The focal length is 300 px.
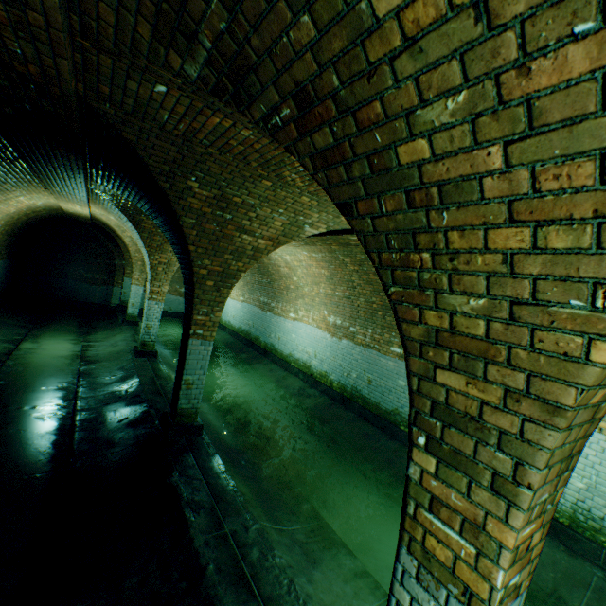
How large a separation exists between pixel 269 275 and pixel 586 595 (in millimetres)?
11482

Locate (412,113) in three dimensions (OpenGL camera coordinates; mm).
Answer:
(400, 695, -1109)

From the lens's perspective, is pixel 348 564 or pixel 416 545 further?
pixel 348 564

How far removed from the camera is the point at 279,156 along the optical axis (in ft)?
10.5

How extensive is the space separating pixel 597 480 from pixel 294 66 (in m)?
6.64

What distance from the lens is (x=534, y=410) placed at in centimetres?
115

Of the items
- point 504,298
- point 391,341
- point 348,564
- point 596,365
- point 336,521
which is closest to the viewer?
point 596,365

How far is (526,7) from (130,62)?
238 centimetres

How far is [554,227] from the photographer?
96cm

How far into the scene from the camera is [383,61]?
1.07 m

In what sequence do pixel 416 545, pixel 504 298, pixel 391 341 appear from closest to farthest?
pixel 504 298 → pixel 416 545 → pixel 391 341

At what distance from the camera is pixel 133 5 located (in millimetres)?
1550

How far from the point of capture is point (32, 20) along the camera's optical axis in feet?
5.73

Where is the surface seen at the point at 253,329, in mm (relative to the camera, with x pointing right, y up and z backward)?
(-2362, -1237, -14398)

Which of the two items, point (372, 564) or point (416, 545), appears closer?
point (416, 545)

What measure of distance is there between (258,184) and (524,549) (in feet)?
13.4

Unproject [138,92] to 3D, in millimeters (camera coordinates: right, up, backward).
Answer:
(-1352, 1734, -2494)

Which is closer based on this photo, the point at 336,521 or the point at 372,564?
the point at 372,564

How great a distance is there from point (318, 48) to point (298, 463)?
21.9 feet

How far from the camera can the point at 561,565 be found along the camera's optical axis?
4418 millimetres

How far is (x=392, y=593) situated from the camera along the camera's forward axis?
1636 mm

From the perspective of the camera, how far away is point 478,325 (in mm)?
1272

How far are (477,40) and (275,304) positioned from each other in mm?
12242
